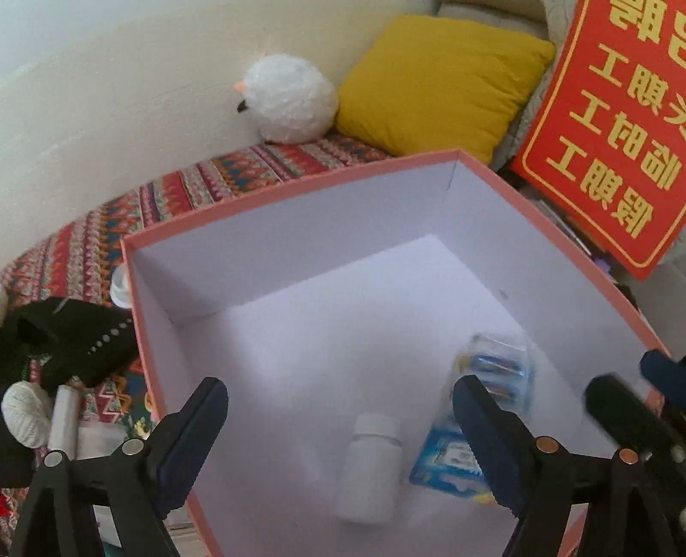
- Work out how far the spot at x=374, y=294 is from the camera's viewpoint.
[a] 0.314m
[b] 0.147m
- a
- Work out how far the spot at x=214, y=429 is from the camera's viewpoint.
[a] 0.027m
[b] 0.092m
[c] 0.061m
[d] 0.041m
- b
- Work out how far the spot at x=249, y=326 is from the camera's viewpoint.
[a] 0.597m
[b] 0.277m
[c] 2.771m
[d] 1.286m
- b
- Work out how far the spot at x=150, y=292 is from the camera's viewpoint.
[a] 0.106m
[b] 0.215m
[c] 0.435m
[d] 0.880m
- b
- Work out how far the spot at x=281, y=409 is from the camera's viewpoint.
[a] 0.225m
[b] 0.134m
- a
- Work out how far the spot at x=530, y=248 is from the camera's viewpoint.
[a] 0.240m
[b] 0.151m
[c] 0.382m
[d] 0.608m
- a
